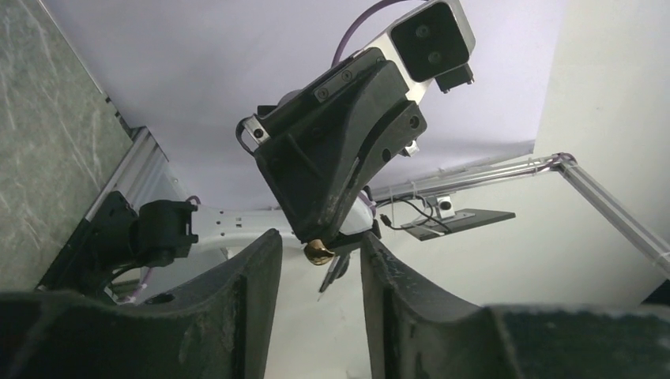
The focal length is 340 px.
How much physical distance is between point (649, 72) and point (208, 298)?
4.089 feet

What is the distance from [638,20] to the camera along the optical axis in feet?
2.63

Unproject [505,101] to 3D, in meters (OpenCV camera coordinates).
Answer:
(0.379, -0.200, 0.750)

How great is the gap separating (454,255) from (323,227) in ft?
4.21

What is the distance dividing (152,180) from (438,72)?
63.5 centimetres

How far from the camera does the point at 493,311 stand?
33mm

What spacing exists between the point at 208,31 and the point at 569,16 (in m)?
0.79

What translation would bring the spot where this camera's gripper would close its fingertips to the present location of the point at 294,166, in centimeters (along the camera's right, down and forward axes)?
(-1.6, -3.2, 4.3)

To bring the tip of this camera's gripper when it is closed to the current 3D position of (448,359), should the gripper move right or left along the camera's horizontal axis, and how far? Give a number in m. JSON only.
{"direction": "right", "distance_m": 0.020}

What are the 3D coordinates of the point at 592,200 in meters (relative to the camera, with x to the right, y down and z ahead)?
(0.564, 0.020, 0.734)

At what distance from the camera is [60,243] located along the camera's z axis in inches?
17.44

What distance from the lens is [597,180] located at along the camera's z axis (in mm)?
1148

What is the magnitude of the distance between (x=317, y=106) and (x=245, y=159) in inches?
23.57

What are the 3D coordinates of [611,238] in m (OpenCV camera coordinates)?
(1.127, 0.189, 1.367)

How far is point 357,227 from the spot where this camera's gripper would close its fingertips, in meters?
0.38

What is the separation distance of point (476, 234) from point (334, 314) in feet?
2.35

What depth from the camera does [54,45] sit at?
1.652ft

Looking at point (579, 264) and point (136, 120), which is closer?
point (136, 120)

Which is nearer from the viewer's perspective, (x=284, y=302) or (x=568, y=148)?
(x=568, y=148)

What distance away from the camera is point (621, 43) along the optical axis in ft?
2.73

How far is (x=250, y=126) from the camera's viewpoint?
0.671 ft

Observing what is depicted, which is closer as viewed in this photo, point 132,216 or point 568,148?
point 132,216

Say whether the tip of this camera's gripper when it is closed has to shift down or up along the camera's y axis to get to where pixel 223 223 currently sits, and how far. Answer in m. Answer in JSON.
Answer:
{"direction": "down", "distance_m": 0.030}

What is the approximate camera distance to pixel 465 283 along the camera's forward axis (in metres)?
1.45

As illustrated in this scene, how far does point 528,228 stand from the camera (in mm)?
1257

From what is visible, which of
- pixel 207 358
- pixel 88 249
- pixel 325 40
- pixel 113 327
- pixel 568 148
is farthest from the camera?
pixel 568 148

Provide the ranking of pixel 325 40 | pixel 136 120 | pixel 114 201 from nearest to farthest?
pixel 114 201 → pixel 325 40 → pixel 136 120
